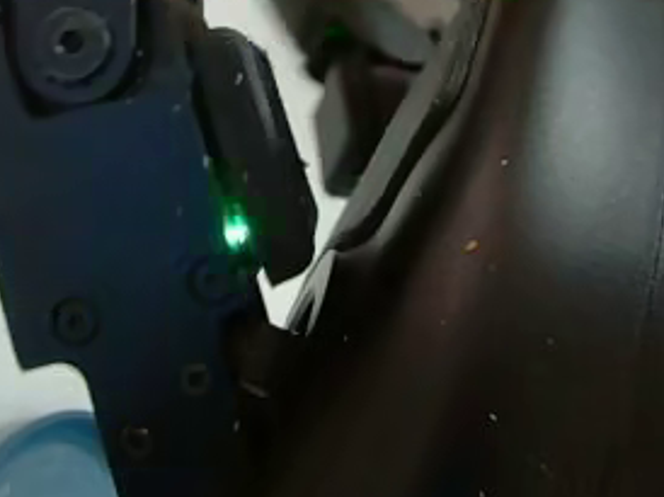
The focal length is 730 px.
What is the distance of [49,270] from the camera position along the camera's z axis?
7.3cm

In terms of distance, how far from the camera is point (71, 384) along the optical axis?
0.910 feet

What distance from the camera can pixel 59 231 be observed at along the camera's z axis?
0.239 feet

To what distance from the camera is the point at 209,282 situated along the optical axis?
0.075 m

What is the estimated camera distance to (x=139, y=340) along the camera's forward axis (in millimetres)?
75

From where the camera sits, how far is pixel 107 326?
74 millimetres

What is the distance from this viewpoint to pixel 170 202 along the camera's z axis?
0.073 metres
